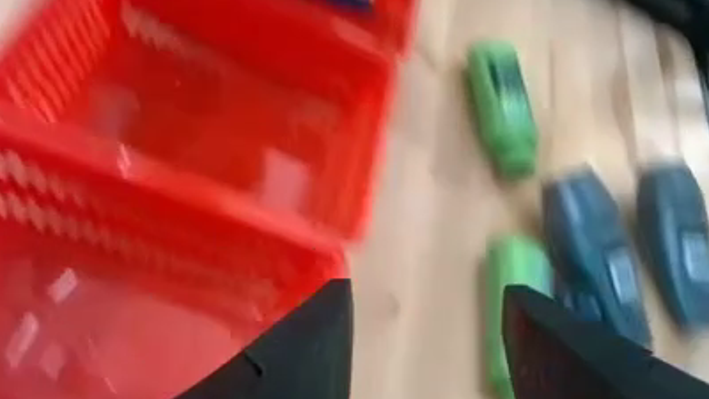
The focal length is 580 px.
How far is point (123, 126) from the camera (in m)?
0.274
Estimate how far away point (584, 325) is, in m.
0.086
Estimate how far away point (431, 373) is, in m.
0.289
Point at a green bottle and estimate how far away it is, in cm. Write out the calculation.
Pixel: (504, 114)
Edge pixels: (475, 115), (528, 102)
Size in pixels = √((528 - 475)² + (115 - 102)²) = 55 px
Physical size ≈ 3.6 cm
Depth = focal length × physical size / size in pixels = 580 × 3.6 / 55 = 38.0 cm
